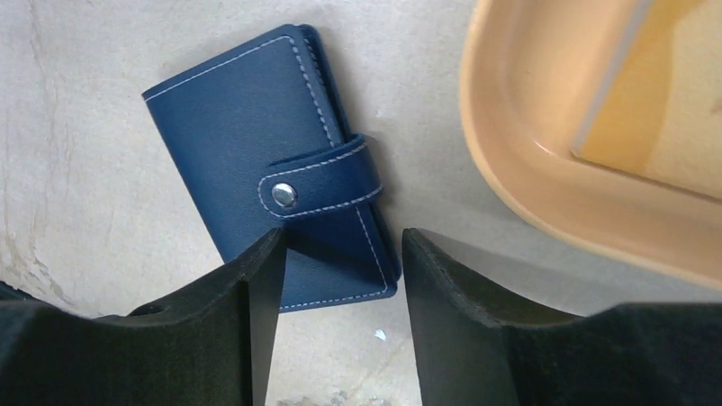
(1) Stitching this image onto the right end of a panorama, would the shallow orange oval plastic tray at (554, 19) sit nearer the stitch line than the far edge?
Solution: no
(2) Scanning sideways across the image, starting from which edge, right or left, would the shallow orange oval plastic tray at (554, 19) turn up sooner?
Solution: right
